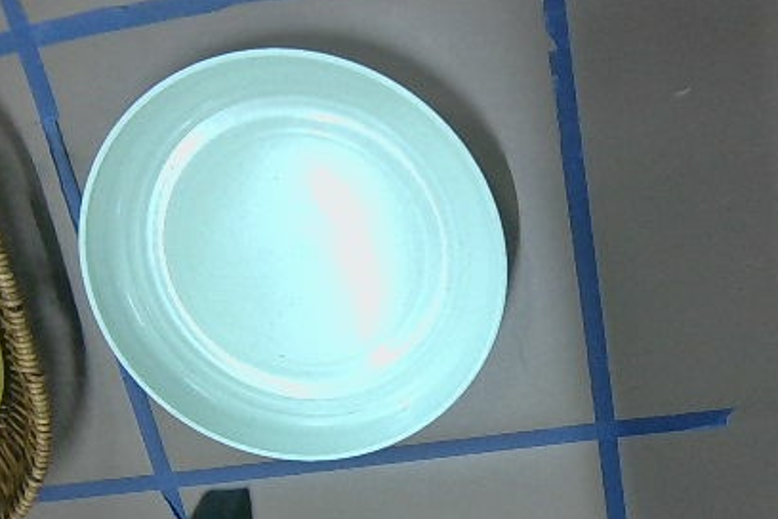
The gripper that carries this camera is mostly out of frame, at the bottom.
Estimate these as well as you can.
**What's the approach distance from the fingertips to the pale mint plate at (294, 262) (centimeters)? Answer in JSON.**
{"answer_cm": 27}

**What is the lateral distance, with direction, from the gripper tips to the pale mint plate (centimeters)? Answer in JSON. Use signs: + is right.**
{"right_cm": -9}

